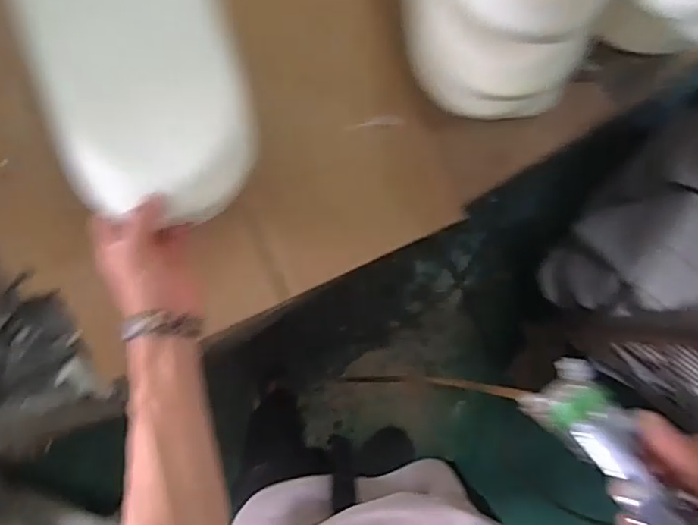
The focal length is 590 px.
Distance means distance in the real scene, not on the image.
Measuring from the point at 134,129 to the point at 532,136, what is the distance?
1.507 feet

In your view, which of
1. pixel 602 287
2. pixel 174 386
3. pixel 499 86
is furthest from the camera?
pixel 602 287

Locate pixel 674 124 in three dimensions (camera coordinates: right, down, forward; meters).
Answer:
(0.794, -0.332, 1.520)

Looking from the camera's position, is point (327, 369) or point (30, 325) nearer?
point (30, 325)

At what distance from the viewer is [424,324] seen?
4.865ft

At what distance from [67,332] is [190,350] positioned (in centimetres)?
26.9

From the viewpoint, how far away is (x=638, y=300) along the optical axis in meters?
1.177

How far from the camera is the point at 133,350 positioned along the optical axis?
49.2 centimetres

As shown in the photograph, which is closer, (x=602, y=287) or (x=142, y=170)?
(x=142, y=170)

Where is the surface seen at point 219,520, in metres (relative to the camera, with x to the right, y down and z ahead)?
(-0.103, 0.204, 0.448)

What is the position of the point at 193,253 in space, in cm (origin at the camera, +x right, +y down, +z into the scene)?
(-17.8, -0.8, 67.3)

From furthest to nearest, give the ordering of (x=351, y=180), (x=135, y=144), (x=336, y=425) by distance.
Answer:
(x=336, y=425), (x=351, y=180), (x=135, y=144)

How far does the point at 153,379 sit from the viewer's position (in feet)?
1.588

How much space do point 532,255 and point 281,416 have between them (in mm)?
711

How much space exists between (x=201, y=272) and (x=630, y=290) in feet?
2.933

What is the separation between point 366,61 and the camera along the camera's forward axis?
73.4 cm

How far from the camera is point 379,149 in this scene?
736 millimetres

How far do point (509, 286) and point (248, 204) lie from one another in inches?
36.03

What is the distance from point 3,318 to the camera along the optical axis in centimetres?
67.6

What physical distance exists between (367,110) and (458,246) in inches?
32.39

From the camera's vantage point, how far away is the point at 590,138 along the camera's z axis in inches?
57.89

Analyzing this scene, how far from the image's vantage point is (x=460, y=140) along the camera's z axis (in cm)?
73.6

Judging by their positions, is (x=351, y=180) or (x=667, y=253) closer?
(x=351, y=180)
